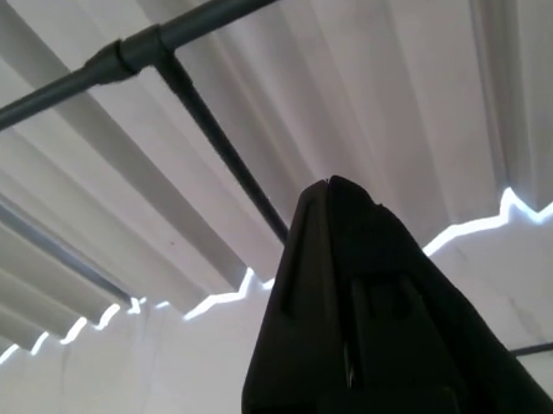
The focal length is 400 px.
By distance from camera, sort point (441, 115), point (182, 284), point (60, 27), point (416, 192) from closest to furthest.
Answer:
point (60, 27) → point (441, 115) → point (416, 192) → point (182, 284)

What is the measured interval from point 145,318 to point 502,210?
1.42 metres

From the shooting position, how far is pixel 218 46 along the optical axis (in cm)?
90.8

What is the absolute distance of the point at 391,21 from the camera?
0.84 meters

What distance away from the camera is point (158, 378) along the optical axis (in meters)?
1.48

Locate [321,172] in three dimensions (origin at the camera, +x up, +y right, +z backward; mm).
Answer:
(97, 127, -1130)

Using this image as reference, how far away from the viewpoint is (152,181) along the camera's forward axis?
1.15 m

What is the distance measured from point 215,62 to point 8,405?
5.673 feet

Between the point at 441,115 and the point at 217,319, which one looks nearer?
the point at 441,115

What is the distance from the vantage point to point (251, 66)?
3.069 feet

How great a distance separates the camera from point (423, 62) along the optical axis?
2.975 feet

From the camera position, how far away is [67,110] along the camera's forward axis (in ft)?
3.18

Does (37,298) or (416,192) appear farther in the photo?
(37,298)

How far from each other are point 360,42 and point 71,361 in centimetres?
168.8

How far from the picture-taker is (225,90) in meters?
0.97

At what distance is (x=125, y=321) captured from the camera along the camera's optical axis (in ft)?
5.66

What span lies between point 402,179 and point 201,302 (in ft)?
2.92

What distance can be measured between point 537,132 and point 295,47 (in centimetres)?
68.6

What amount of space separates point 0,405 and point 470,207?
2.04 metres

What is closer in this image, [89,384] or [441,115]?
[441,115]

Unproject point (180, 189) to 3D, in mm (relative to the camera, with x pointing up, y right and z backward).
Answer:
(49, -271, -1156)

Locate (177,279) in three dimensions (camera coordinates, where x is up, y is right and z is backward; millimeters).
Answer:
(-261, -350, -1452)

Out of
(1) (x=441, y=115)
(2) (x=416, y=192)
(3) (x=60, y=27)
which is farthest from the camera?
(2) (x=416, y=192)
